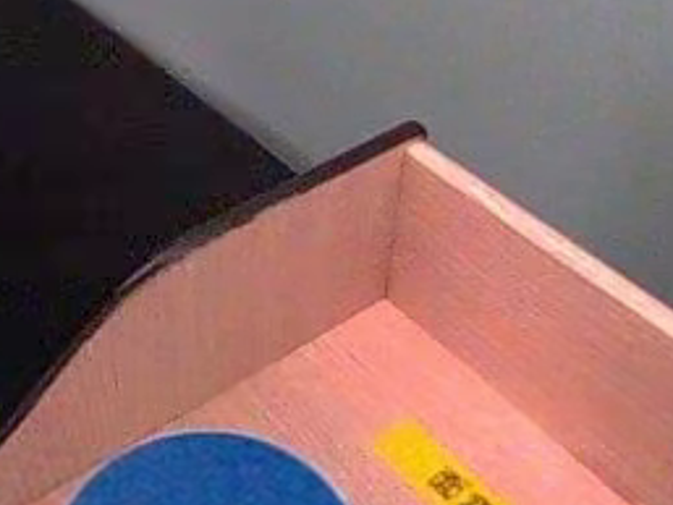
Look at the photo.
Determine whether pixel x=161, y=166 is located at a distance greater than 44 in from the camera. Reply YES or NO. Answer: NO.
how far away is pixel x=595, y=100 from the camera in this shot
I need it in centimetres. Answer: Around 33.6 cm.
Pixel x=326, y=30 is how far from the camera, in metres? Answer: Around 0.421 m.
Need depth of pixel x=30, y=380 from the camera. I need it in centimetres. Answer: Around 37.3 cm.
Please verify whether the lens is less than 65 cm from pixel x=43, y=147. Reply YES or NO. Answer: YES.
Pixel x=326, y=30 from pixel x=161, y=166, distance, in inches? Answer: Around 4.0 in.
